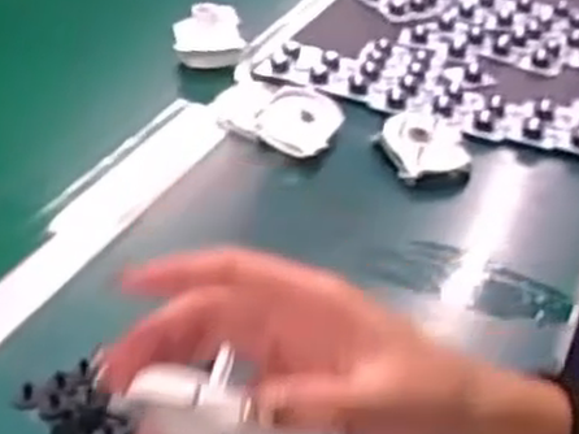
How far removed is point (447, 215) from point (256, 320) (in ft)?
1.428

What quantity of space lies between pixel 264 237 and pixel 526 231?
0.698ft

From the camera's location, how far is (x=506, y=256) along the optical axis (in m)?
0.730

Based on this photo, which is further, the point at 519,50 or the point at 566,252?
the point at 519,50

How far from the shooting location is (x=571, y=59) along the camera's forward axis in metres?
1.010

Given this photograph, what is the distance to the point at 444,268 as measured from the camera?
0.721m

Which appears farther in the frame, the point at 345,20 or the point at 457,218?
the point at 345,20

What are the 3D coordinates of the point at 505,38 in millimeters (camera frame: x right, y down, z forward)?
(237, -195, 1034)

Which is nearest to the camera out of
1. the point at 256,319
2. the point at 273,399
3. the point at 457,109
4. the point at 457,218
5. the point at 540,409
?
the point at 273,399

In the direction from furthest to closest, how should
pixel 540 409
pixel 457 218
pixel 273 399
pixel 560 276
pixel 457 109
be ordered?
pixel 457 109
pixel 457 218
pixel 560 276
pixel 540 409
pixel 273 399

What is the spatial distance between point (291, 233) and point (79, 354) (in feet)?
0.682

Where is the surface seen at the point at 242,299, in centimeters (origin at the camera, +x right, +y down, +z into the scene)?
(-1.9, 3.3, 37.2)

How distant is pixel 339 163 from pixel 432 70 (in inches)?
7.60

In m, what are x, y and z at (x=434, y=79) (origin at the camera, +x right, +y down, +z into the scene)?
(0.145, -0.137, 0.946)

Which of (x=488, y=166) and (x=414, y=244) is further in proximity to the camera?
(x=488, y=166)

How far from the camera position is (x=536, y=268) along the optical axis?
71.6cm

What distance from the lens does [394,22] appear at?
1.057 meters

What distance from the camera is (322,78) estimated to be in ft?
3.062

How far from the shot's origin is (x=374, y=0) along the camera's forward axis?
1087 millimetres

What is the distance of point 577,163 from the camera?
2.800ft

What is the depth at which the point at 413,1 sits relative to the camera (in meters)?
1.101

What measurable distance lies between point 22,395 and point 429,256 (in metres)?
0.326

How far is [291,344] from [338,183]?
1.452 ft
